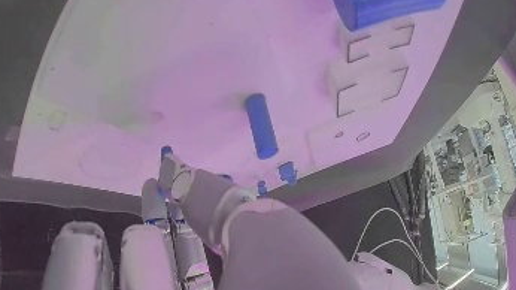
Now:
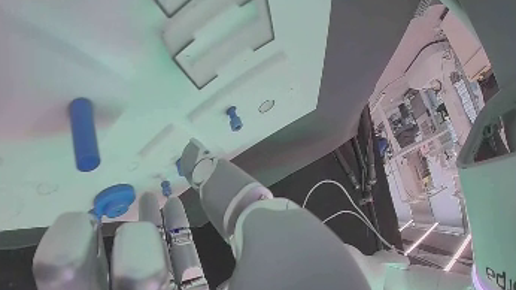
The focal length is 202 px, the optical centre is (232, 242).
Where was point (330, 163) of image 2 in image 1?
[383, 191]
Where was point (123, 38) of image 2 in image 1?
[305, 59]
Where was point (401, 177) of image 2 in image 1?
[442, 215]
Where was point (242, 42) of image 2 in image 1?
[378, 94]
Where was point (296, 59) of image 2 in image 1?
[395, 106]
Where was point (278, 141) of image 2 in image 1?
[353, 164]
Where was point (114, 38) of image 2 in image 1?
[300, 56]
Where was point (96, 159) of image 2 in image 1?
[273, 150]
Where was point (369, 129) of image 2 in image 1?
[423, 165]
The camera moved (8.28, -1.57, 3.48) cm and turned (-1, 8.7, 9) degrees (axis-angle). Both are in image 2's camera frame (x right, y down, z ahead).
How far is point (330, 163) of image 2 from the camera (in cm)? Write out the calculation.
In image 1: (383, 191)
Lens distortion: too large to triangulate
Estimated depth ≈ 67.2 cm
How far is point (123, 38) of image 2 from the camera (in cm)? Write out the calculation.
In image 1: (305, 59)
Lens distortion: too large to triangulate
Estimated depth ≈ 8.7 cm
